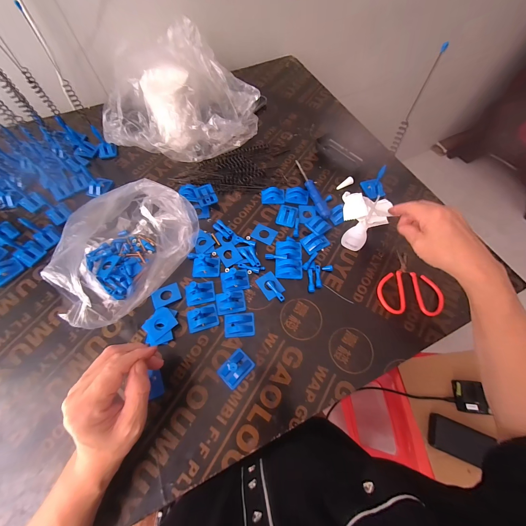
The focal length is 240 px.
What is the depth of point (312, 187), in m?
0.45
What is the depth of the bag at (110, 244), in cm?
35.2
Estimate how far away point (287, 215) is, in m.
0.43
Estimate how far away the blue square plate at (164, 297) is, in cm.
36.8
